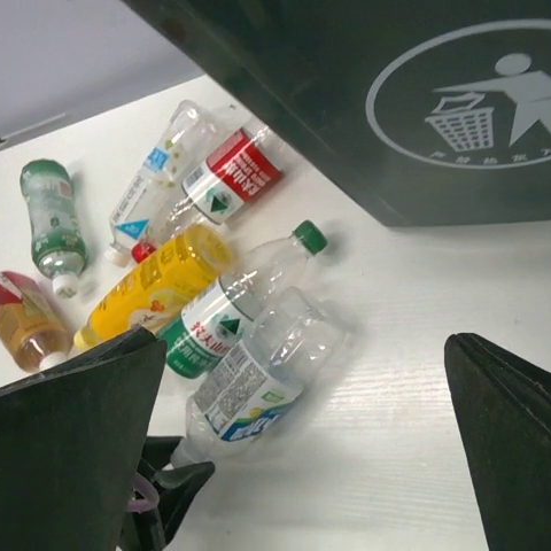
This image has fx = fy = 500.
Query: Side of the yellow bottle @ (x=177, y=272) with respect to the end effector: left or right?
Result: From what I can see, left.
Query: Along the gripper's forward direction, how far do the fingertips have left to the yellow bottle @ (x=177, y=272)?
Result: Around 23.5 cm forward.
